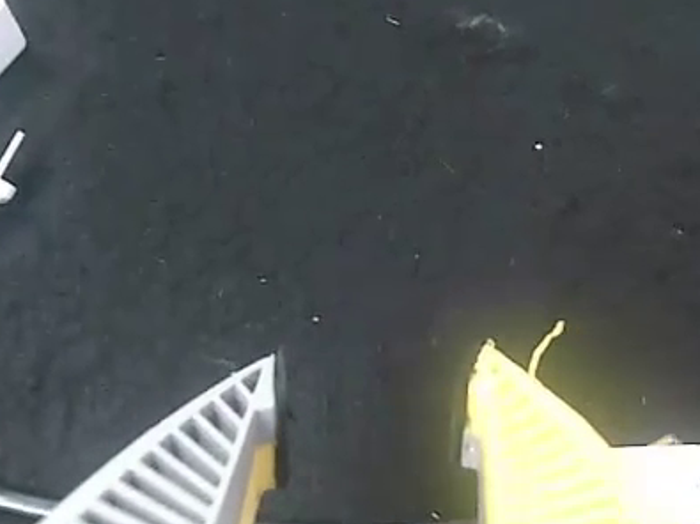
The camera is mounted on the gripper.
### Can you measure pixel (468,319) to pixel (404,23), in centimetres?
10.6

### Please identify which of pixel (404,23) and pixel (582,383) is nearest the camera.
pixel (582,383)

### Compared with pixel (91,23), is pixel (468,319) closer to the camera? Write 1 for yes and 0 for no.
1

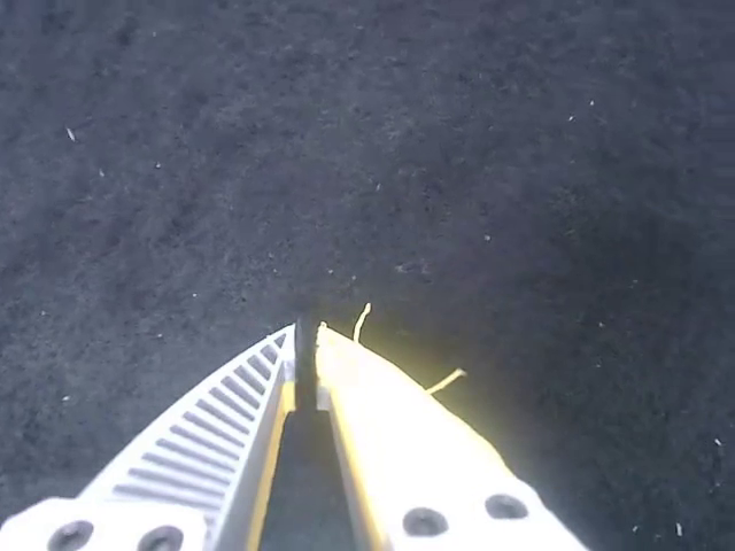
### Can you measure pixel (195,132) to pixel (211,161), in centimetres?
0.8

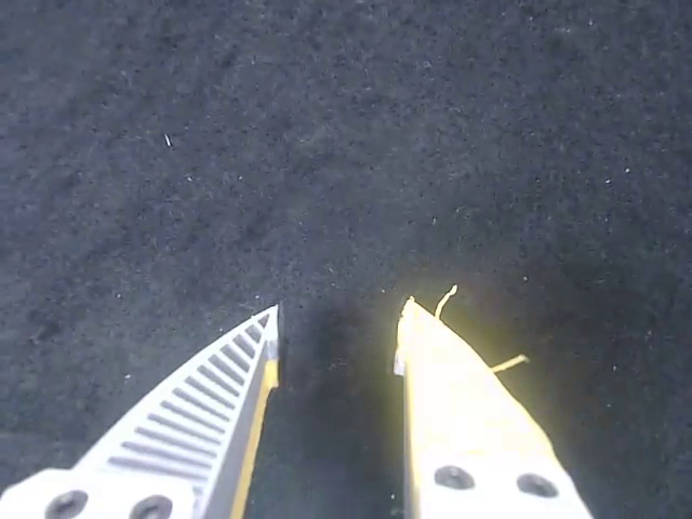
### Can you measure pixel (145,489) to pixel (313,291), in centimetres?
7.8

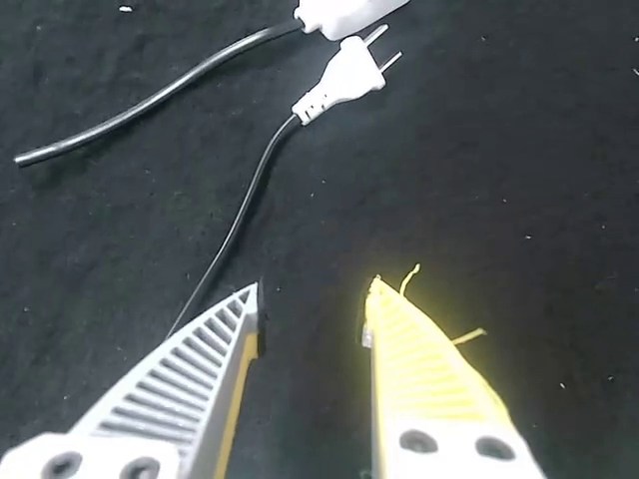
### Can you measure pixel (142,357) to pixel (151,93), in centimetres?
10.7

